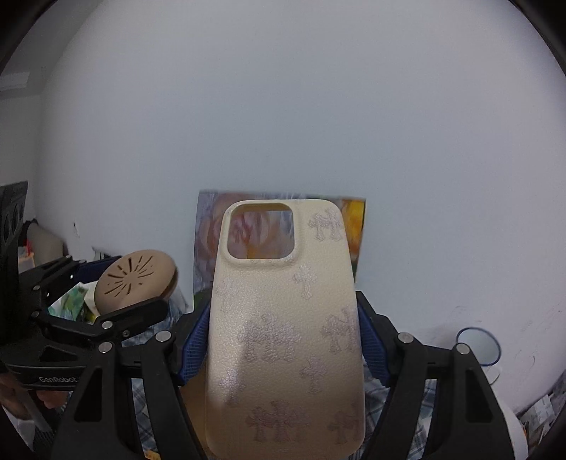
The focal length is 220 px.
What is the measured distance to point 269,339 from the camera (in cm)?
8.7

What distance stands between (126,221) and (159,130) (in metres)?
0.275

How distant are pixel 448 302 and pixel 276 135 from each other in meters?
0.445

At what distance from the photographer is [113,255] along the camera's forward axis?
0.574 m

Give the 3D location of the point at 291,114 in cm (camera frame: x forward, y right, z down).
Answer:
(31.9, 1.4, -20.3)

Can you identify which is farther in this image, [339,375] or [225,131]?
[225,131]

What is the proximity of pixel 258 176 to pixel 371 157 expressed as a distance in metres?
0.189

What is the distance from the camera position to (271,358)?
8.2cm

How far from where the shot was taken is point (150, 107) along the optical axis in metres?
0.391

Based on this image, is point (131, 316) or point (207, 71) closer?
point (131, 316)

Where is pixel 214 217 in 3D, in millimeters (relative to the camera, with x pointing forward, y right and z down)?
(383, -123, -36)

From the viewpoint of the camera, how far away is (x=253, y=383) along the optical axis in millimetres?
76

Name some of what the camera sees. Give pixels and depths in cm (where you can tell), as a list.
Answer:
- cream phone case [283, 336]: 8.8 cm
- enamel mug [478, 348]

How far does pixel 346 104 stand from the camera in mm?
291

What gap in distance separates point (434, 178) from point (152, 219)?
1.957 feet

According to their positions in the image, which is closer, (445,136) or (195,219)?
(445,136)

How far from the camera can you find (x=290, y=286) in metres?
0.101

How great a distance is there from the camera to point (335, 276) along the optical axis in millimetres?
104
